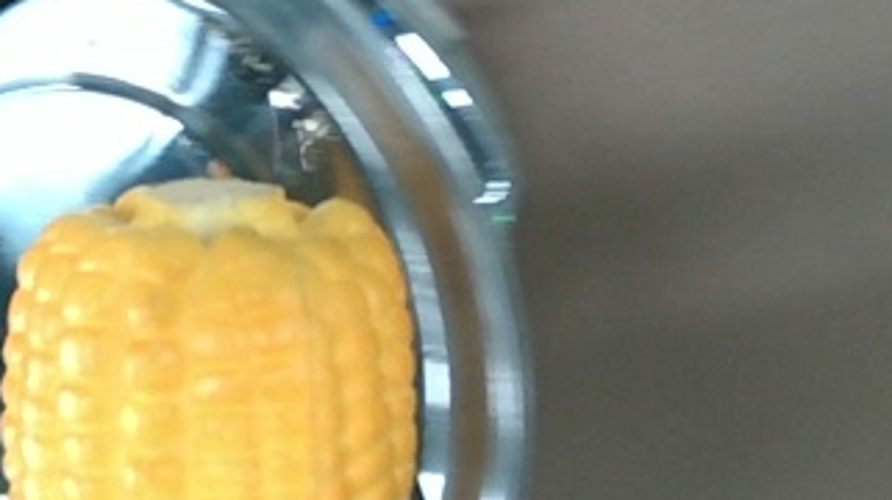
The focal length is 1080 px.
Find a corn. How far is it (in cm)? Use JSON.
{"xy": [212, 395], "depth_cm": 11.6}
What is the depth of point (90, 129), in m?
0.278
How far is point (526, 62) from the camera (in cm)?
33.9
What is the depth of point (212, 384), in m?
0.116
